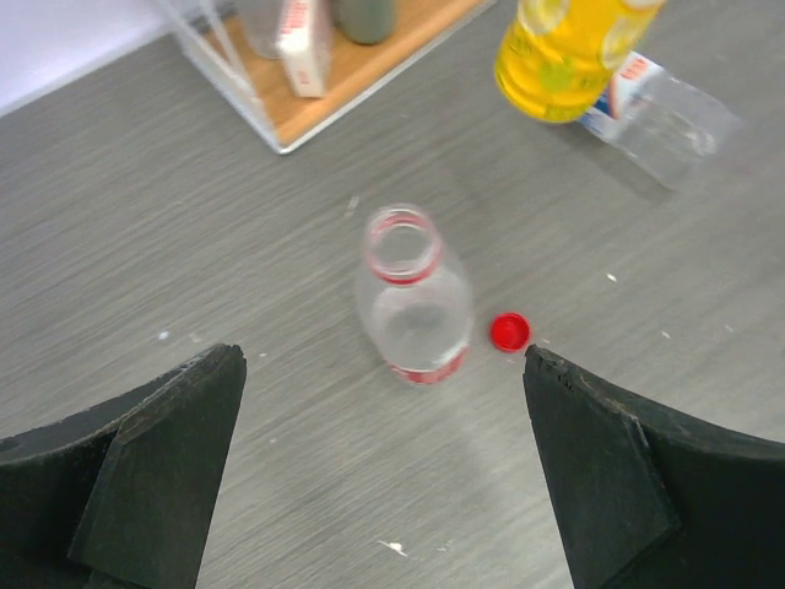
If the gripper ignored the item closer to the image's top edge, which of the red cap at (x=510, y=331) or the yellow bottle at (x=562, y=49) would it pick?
the red cap
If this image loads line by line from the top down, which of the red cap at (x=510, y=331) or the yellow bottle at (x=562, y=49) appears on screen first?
the yellow bottle
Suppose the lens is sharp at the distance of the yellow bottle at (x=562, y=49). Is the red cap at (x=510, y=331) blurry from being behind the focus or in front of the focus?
behind the focus
